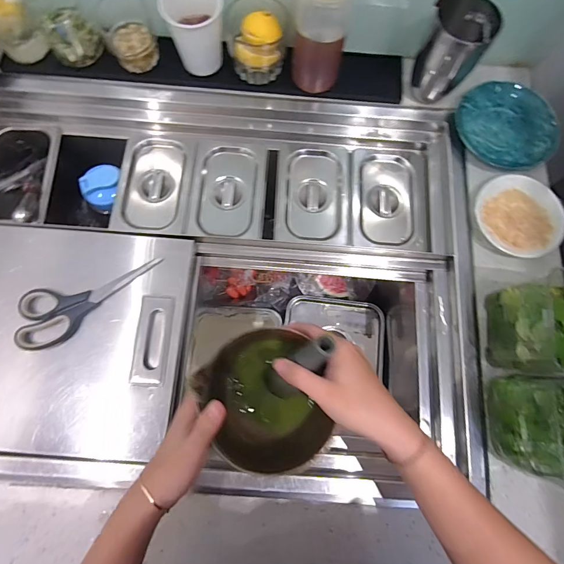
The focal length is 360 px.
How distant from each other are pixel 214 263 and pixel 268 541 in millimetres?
335

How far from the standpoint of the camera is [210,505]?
40.7cm

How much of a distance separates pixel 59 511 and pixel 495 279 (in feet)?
1.943

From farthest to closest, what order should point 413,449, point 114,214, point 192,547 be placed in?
point 114,214 → point 192,547 → point 413,449

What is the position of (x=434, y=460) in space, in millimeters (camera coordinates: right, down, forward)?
(116, 136, 281)

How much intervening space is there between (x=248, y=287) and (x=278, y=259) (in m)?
0.208

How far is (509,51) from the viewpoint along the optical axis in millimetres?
531

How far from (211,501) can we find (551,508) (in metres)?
0.380

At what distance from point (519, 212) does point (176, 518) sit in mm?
563

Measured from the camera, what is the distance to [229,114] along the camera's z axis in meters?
0.635

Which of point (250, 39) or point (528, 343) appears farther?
point (250, 39)

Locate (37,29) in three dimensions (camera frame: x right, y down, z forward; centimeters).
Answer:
(-33.0, -34.2, 46.1)

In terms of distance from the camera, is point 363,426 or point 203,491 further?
point 203,491

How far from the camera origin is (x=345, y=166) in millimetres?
535

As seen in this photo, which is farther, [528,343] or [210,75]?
[210,75]

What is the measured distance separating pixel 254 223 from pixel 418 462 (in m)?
0.354

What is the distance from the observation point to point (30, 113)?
1.831 feet

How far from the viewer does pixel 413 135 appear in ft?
1.823

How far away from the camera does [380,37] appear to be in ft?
1.674

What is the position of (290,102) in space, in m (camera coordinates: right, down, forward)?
(0.014, -0.294, 0.569)

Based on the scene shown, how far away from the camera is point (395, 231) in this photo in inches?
20.48

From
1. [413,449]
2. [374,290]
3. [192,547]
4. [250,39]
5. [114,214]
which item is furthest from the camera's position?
[374,290]

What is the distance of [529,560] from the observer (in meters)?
0.274
